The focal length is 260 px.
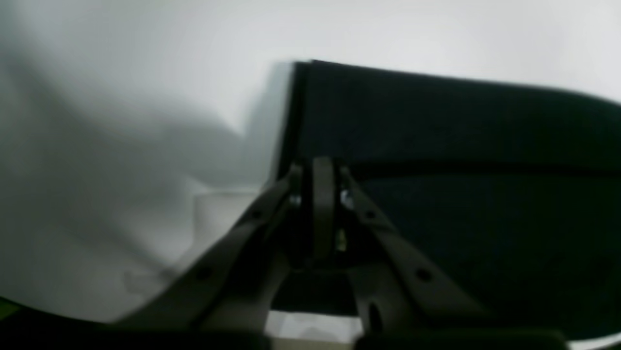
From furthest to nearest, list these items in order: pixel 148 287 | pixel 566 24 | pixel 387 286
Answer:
pixel 148 287 → pixel 566 24 → pixel 387 286

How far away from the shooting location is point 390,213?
6.73 inches

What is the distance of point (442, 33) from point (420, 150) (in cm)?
7.0

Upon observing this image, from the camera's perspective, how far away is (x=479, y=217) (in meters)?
0.173

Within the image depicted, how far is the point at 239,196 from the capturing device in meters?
0.186

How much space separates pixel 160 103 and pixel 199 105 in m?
0.030

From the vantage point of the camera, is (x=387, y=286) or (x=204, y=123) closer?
(x=387, y=286)

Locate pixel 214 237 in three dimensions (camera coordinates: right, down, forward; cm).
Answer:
(-7.4, 4.4, 19.3)

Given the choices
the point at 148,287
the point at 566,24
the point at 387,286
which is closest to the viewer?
the point at 387,286

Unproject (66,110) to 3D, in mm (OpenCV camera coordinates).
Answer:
(-189, -51, 196)

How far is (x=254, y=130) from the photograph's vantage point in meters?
0.178

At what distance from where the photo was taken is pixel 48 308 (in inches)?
8.93

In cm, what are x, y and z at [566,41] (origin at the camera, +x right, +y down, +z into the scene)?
(14.4, -7.8, 14.8)

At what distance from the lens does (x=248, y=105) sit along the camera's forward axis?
0.579 feet

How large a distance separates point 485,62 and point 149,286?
0.936 feet

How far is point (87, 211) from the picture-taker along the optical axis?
0.677 feet

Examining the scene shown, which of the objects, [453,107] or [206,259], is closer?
[206,259]

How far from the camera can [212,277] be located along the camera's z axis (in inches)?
2.40

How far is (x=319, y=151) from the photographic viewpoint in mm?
171

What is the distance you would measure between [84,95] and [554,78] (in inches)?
12.40

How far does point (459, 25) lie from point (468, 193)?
0.335 ft

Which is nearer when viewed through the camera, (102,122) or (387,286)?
(387,286)
